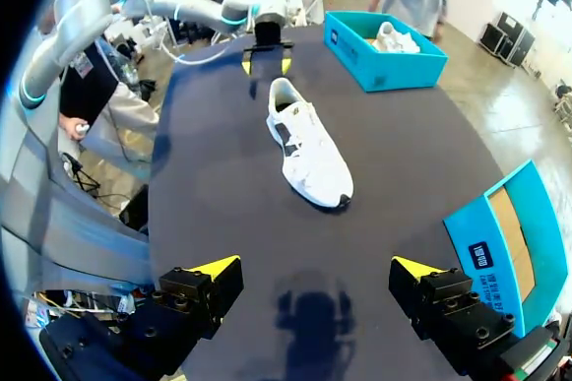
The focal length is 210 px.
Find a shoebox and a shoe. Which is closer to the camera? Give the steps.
Shoebox: at (349, 31), depth ~ 48.9 cm
Shoe: at (315, 168), depth ~ 36.0 cm
Depths: 36.0 < 48.9
Answer: shoe
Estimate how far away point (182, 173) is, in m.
0.423
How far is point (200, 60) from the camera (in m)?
0.651
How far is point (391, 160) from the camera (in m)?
0.455
